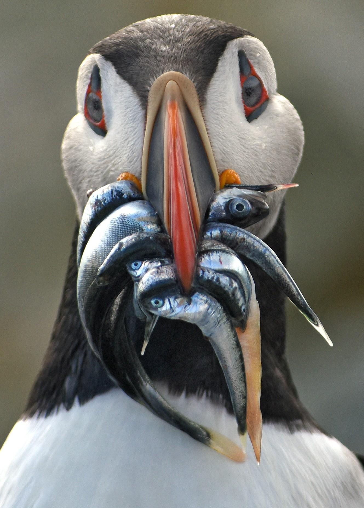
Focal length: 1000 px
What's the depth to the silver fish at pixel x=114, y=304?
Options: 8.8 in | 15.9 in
8.8 in
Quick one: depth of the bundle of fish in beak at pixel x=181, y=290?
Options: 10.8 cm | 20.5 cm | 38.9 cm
20.5 cm
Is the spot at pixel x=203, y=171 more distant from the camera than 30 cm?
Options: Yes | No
No
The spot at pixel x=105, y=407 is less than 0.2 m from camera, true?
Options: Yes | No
No
